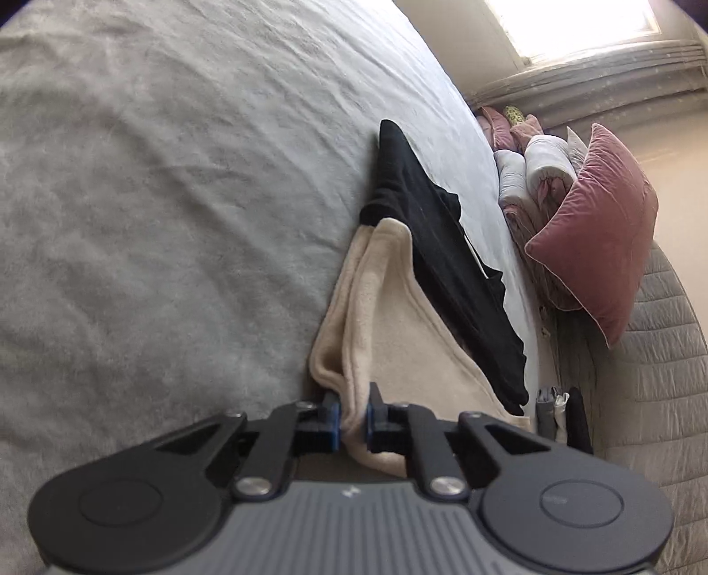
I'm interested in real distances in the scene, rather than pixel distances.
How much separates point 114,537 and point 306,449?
65 millimetres

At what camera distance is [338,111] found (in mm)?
227

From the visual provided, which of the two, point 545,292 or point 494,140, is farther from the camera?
point 494,140

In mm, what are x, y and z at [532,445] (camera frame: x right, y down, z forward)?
(48, 36, 74)

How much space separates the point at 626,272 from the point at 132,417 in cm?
100.4

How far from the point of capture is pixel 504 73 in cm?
162.1

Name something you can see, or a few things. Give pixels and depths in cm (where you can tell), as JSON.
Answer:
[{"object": "cream fleece garment", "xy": [390, 327], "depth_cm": 18.9}, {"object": "pink cushion", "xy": [597, 230], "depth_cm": 66.7}, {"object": "bed", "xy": [155, 199], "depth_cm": 10.1}, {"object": "bright window", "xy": [571, 26]}, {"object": "black garment", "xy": [447, 261], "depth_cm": 29.0}]

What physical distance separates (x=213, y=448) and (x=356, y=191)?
0.19m

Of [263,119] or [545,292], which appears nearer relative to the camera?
[263,119]

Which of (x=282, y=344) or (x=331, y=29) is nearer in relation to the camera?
(x=282, y=344)

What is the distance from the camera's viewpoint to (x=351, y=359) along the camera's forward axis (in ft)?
0.45

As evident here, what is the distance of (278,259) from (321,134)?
11.0 cm

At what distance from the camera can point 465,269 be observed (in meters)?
0.34

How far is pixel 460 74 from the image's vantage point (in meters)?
1.73

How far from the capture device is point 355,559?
42mm

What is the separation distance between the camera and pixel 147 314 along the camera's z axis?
3.64 inches

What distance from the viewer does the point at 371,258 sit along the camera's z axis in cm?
18.0

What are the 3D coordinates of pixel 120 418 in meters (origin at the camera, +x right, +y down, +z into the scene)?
(-0.068, 0.032, 0.077)
